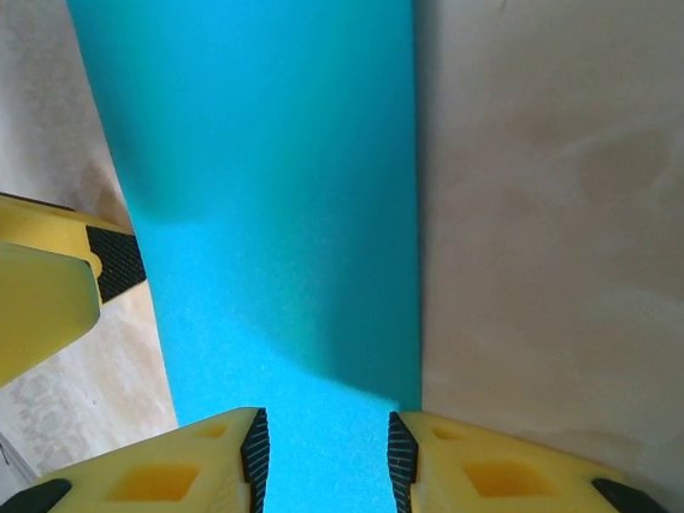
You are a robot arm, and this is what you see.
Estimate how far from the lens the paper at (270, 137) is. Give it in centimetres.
Around 9.0 centimetres.
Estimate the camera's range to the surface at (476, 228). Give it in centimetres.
Around 6.9 centimetres.
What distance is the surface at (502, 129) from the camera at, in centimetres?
Around 6.2 centimetres.
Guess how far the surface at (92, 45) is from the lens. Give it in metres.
Around 0.122 metres.
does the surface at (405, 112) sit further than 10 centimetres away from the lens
No.
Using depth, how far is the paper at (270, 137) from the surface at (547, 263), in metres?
Around 0.054 metres.
